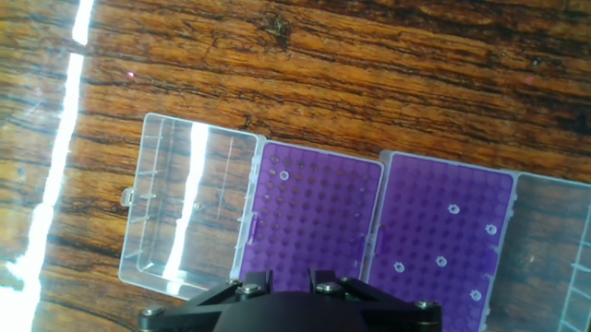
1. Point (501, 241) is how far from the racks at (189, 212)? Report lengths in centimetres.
The distance is about 22.4 centimetres.
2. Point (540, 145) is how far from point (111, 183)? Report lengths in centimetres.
The distance is about 32.8 centimetres.
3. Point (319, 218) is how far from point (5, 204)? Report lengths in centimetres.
The distance is about 24.8 centimetres.
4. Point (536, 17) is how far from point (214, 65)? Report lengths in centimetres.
The distance is about 24.1 centimetres.
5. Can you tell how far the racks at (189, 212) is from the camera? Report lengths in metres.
Maybe 0.324 metres.
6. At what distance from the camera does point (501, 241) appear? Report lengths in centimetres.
Approximately 27.8 centimetres.
